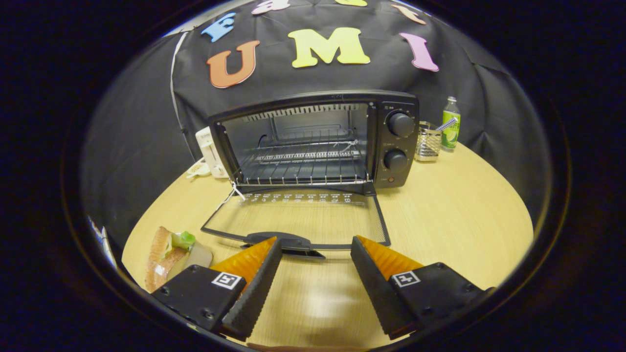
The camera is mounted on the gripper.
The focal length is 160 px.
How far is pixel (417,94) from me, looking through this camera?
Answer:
It's 533mm away.
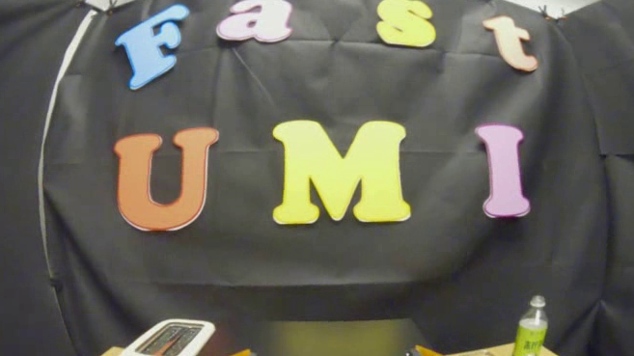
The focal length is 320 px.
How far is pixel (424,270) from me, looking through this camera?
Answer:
It's 750mm away.
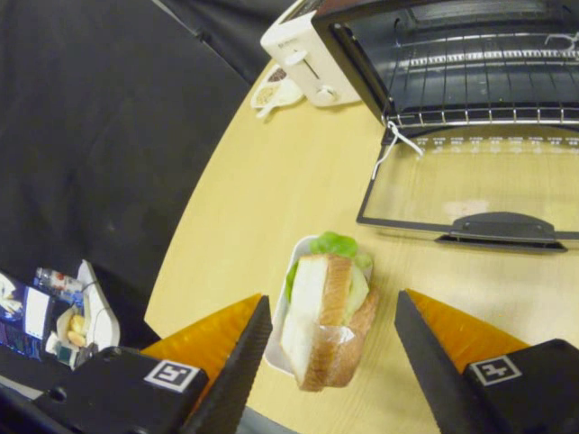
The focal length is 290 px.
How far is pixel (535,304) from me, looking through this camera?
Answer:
It's 183mm away.
